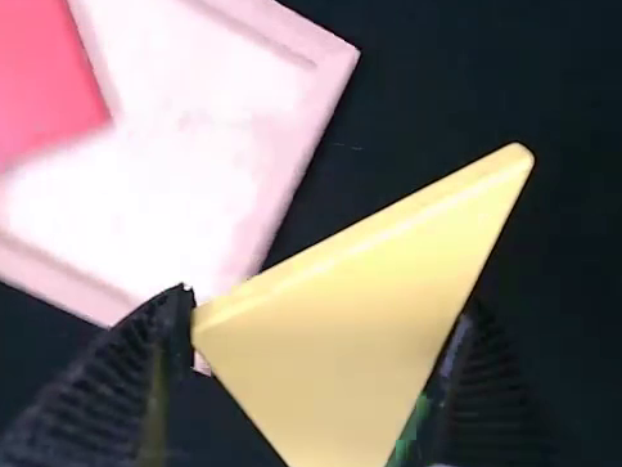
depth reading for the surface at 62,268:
19.8 centimeters
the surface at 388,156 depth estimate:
20.5 centimeters
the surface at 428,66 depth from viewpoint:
20.1 centimeters
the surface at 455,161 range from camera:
20.7 centimeters
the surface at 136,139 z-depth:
19.4 centimeters
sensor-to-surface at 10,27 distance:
18.0 centimeters
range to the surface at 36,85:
18.4 centimeters
